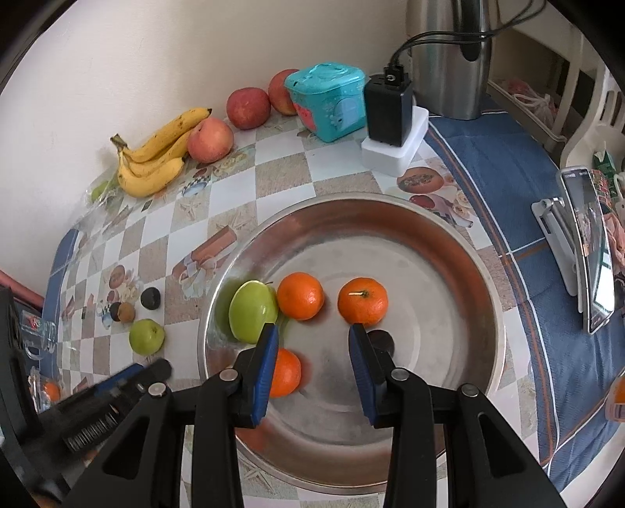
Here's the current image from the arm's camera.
Query: Distance, the spot at pixel (342, 131) to the spot at pixel (348, 253)? In cm, please. A rough figure will do. Use a full sentence.
Result: The vector from the spot at pixel (342, 131) to the spot at pixel (348, 253) has a length of 17 cm.
Query: how far the spot at pixel (291, 420) from the spot at pixel (284, 390)
In cm, please. A rough figure will do. Use a full sentence.
Result: Between the spot at pixel (291, 420) and the spot at pixel (284, 390), the distance is 4 cm.
Query: checking depth order, the spot at pixel (348, 253) or the spot at pixel (183, 113) nearer the camera? Use a full sentence.
Result: In the comparison between the spot at pixel (348, 253) and the spot at pixel (183, 113), the closer to the camera is the spot at pixel (348, 253).
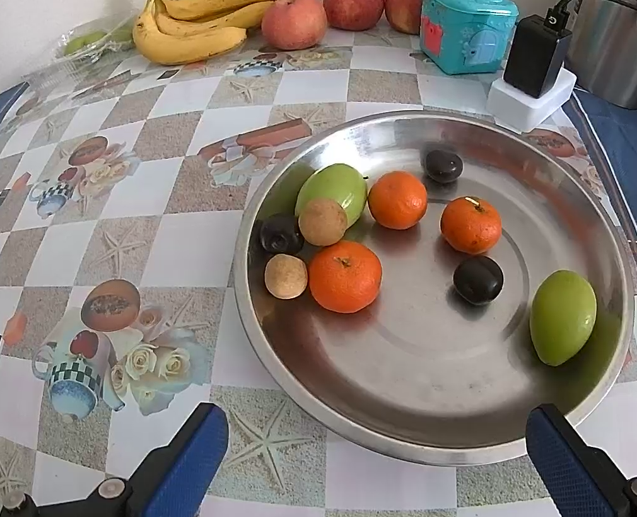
Query: Distance, the spot at pixel (494, 291) to the spot at pixel (611, 195)? In cm, please. A rough figure will do. Use a full sentence.
Result: The vector from the spot at pixel (494, 291) to the spot at pixel (611, 195) has a length of 17 cm.
Query: how far the spot at pixel (567, 340) from the spot at pixel (263, 409)
In cm, please. A rough figure will do. Use a full sentence.
Result: Between the spot at pixel (567, 340) and the spot at pixel (263, 409), the distance is 17 cm.
Query: checking depth order, the spot at pixel (602, 247) or the spot at pixel (611, 195) nearer the camera? Use a full sentence.
Result: In the comparison between the spot at pixel (602, 247) and the spot at pixel (611, 195), the closer to the camera is the spot at pixel (602, 247).
